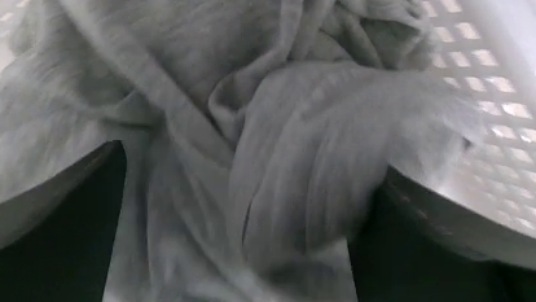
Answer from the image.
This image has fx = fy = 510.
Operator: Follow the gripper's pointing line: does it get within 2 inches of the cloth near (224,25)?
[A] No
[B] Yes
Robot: [B]
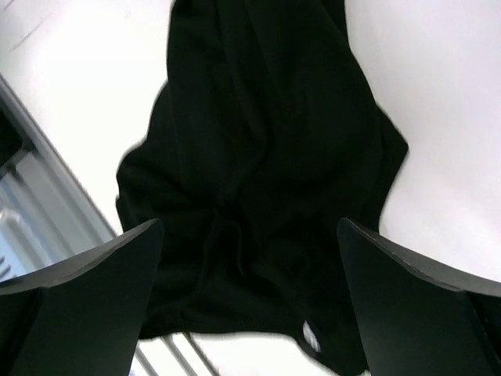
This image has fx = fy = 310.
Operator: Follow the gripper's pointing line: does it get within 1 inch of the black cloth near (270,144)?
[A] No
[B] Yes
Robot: [A]
